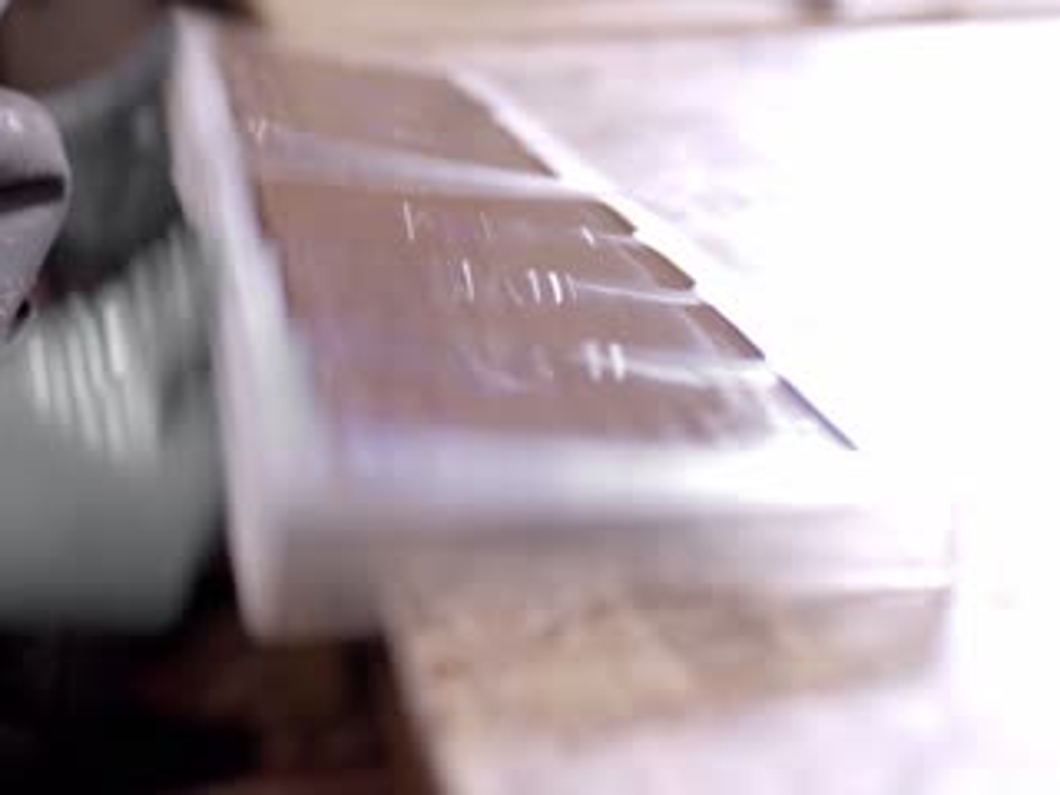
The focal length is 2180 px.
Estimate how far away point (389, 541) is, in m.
0.544
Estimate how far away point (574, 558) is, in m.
0.553
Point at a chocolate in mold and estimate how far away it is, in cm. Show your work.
Pixel: (551, 389)
Opposite edges: (319, 375), (823, 428)
Span in the image = √((823 - 319)² + (428 - 375)²) = 507 px
Actual span ≈ 14.0 cm
Depth = focal length · actual span / span in the image = 2180 · 14.0 / 507 = 60.2 cm
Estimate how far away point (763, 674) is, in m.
0.524
